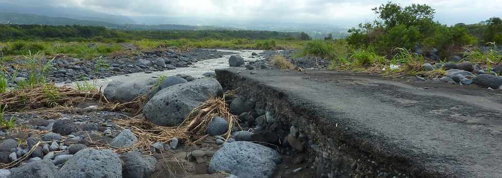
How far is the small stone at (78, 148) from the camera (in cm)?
299.7
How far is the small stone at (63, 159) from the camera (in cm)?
279.1
